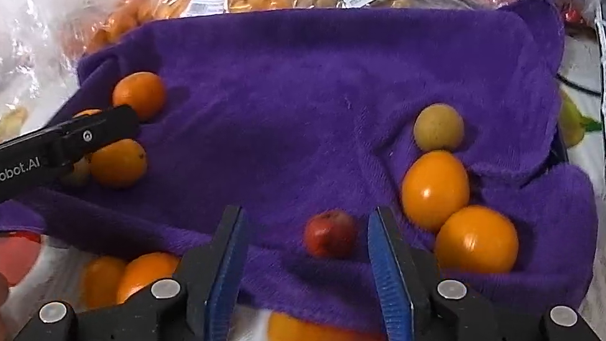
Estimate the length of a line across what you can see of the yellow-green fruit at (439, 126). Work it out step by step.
Physical size ≈ 2.7 cm
Edge pixels: (413, 128), (464, 126)
Size in the image = sqrt((464 - 413)^2 + (128 - 126)^2) = 51 px
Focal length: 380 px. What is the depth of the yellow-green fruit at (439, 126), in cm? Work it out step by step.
Depth = focal length * physical size / size in the image = 380 * 2.7 / 51 = 20.1 cm
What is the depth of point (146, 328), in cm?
6.3
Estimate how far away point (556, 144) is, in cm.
15.5
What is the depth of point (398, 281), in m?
0.08
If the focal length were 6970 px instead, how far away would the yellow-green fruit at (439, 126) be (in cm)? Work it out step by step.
Depth = focal length * physical size / size in the image = 6970 * 2.7 / 51 = 369.0 cm
